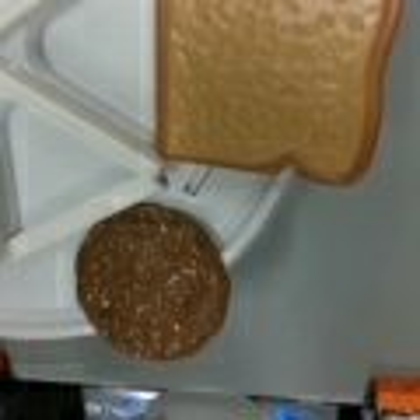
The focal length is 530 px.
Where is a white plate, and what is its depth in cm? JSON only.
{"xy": [103, 50], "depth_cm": 20.6}
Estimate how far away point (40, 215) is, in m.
0.239
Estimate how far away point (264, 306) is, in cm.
34.5
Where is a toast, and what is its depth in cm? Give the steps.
Pixel: (250, 85)
Opposite edges: (159, 91), (379, 91)
Size in pixels = 379 - 159 = 220 px
Actual size ≈ 7.9 cm
Distance from the camera = focal length · actual size / size in pixels = 530 · 7.9 / 220 = 19.0 cm
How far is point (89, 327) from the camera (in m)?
0.252
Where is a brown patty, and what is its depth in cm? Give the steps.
Pixel: (152, 285)
Opposite edges: (117, 214), (186, 352)
Size in pixels = √((186 - 117)² + (352 - 214)²) = 154 px
Actual size ≈ 7.0 cm
Distance from the camera = focal length · actual size / size in pixels = 530 · 7.0 / 154 = 24.1 cm
